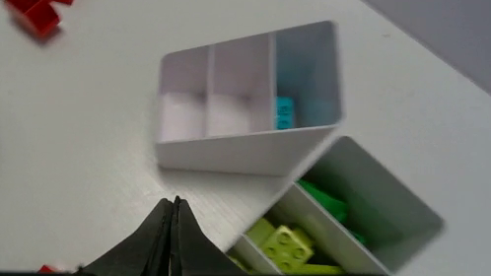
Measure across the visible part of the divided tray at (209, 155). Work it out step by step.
Actual size ≈ 13.2 cm
Opposite edges: (244, 38), (251, 174)
Size in the image = √((251 − 244)² + (174 − 38)²) = 136 px
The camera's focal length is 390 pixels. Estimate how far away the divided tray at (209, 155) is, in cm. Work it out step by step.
Distance = focal length × actual size / size in the image = 390 × 13.2 / 136 = 37.9 cm
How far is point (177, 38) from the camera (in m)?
0.459
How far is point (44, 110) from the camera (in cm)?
42.5
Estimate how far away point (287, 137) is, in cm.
30.4
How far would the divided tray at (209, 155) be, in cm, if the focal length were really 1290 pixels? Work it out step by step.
Distance = focal length × actual size / size in the image = 1290 × 13.2 / 136 = 125.2 cm
